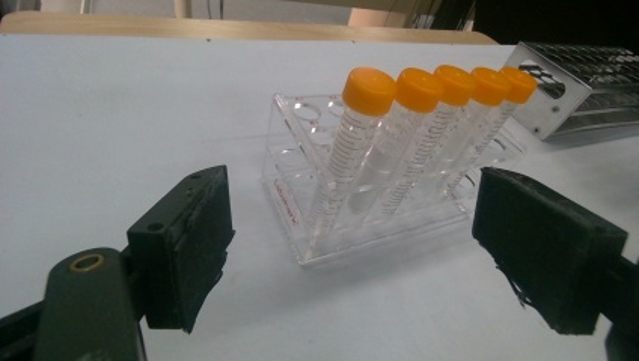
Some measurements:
Q: How wide is the cap at (369, 87) where the fingers would close on it, in m?
A: 0.020m or so.
Q: Which is closer to the camera if you compare the perforated metal rack at (583, 100) and the cap at (369, 87)?
A: The cap sits closer.
